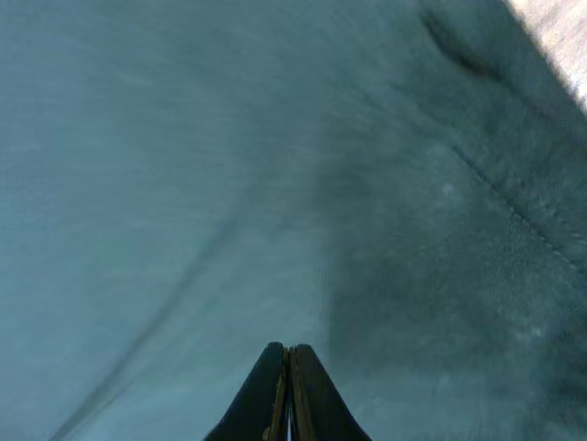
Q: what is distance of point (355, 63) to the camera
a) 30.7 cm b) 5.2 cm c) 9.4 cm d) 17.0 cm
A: c)
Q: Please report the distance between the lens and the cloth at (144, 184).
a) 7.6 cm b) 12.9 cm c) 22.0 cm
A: b)
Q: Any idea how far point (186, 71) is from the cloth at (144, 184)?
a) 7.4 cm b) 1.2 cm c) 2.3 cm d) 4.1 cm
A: d)
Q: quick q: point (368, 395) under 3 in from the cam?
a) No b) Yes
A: a)
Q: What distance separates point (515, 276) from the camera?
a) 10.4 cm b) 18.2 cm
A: a)
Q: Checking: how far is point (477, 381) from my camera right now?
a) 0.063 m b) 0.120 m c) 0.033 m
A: b)
